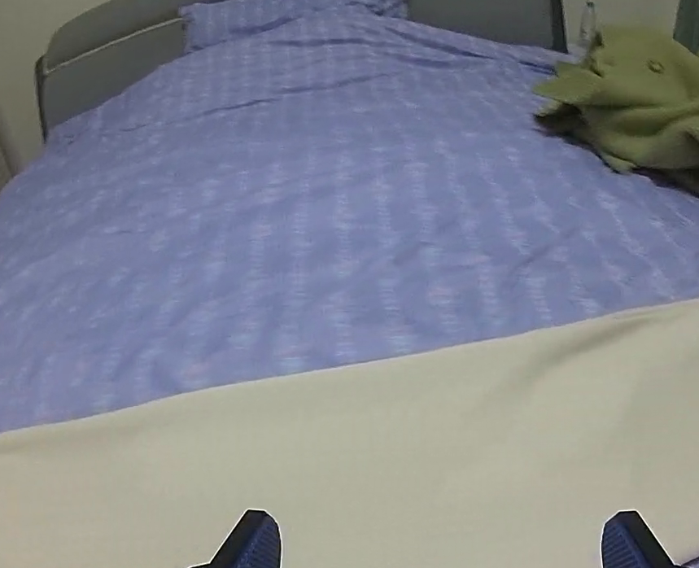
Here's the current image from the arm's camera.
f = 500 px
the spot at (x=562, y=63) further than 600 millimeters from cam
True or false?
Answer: true
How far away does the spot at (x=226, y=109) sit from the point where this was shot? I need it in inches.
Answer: Close to 44.5 inches.
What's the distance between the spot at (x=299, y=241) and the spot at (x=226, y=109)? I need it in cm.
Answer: It's about 68.9 centimeters.
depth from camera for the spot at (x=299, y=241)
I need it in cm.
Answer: 60.4 centimeters.
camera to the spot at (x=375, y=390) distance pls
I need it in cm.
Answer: It's 41.4 centimeters away.
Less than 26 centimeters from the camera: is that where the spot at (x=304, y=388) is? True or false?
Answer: false
